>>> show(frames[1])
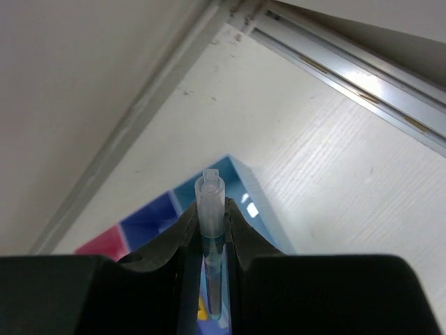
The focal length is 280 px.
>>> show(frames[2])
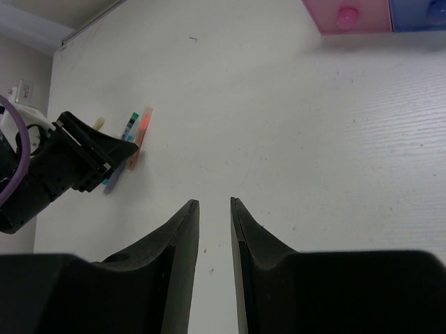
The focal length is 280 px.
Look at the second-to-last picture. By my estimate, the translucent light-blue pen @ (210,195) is 10.8cm from the camera.
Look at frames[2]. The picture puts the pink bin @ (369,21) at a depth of 26.7cm.
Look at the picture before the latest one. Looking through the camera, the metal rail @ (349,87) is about 31.7cm away.
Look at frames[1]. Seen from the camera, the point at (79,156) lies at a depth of 40.9cm.
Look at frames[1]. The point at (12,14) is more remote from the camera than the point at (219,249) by 11.9cm.
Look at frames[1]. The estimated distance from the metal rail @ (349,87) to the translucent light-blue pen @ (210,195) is 27.7cm.
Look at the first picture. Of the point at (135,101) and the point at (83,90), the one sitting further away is the point at (135,101).
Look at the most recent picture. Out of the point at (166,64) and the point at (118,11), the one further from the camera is the point at (118,11).
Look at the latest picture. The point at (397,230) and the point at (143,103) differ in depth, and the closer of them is the point at (397,230).
